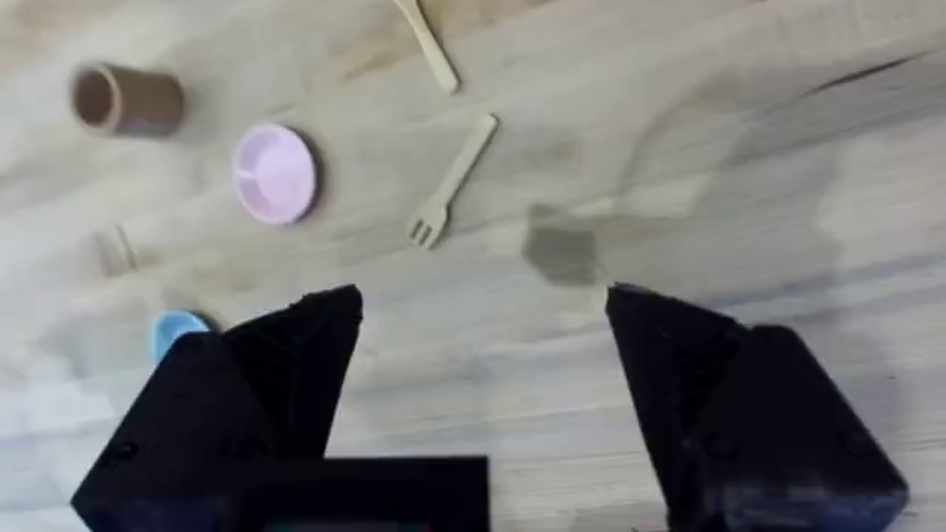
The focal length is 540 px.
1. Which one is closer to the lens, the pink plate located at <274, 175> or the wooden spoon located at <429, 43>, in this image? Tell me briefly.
Going with the wooden spoon.
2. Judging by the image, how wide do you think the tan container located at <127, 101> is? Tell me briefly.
Close to 2.1 inches.
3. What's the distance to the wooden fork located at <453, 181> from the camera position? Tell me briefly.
Roughly 15.8 inches from the viewpoint.
